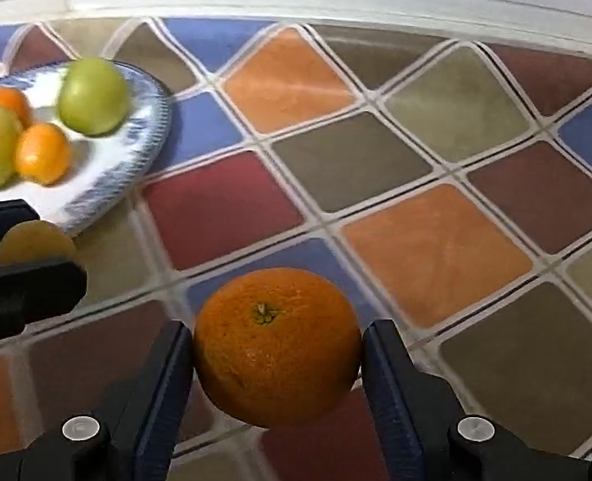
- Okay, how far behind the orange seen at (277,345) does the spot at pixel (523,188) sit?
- 0.141 m.
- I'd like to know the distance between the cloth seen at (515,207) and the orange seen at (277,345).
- 0.179 m.
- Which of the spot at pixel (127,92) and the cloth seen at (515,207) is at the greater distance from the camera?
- The spot at pixel (127,92).
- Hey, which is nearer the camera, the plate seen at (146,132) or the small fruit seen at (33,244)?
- The small fruit.
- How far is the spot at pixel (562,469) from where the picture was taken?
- 0.070 m.
